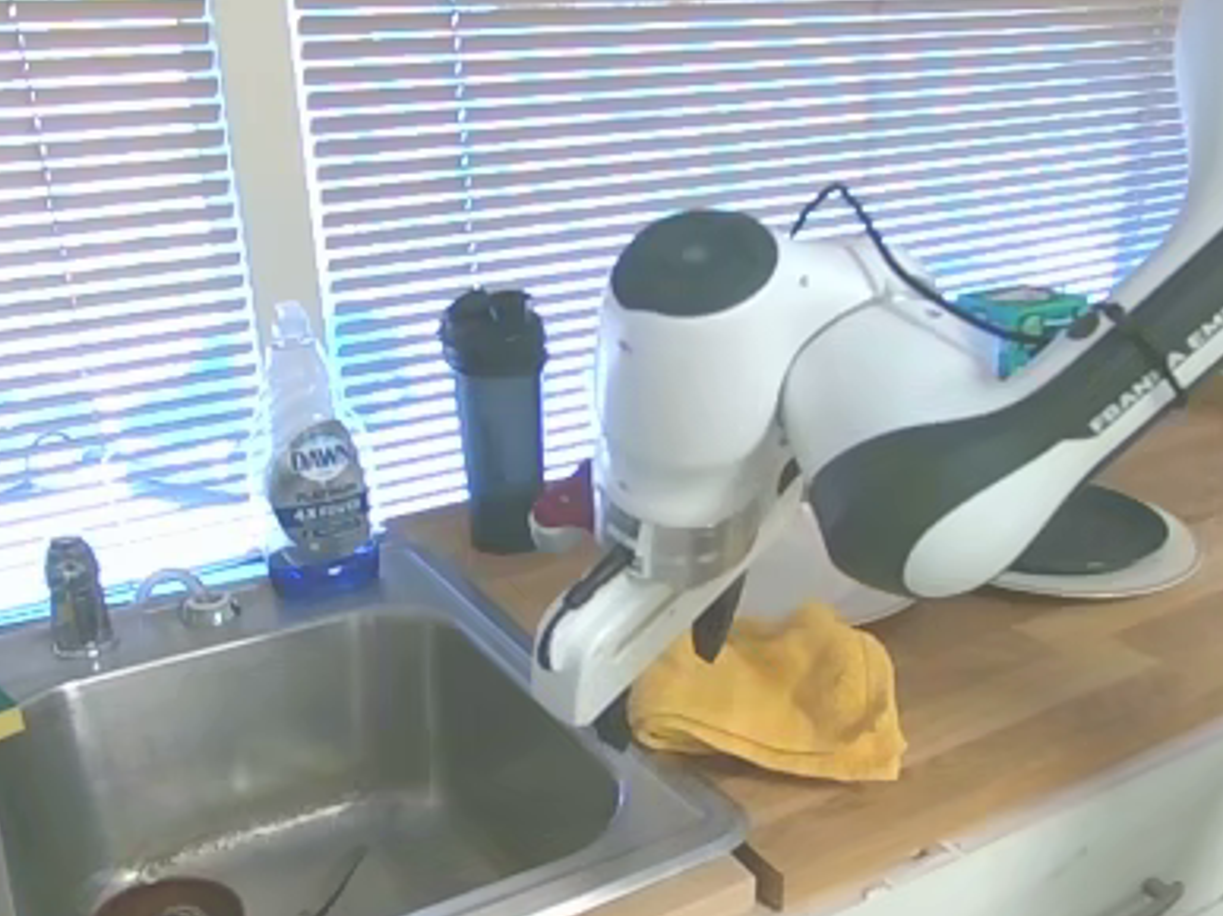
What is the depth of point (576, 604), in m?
0.63
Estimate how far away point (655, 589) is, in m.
0.66
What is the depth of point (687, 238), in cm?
54.7
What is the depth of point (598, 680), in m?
0.67
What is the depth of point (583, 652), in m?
0.64
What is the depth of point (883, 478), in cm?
52.3
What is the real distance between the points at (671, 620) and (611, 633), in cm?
6.7
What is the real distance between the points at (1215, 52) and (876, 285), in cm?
15.6
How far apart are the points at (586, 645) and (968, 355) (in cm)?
23.0
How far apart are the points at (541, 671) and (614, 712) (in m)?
0.09
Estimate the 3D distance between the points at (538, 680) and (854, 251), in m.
0.27
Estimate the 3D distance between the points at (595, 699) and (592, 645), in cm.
5.3
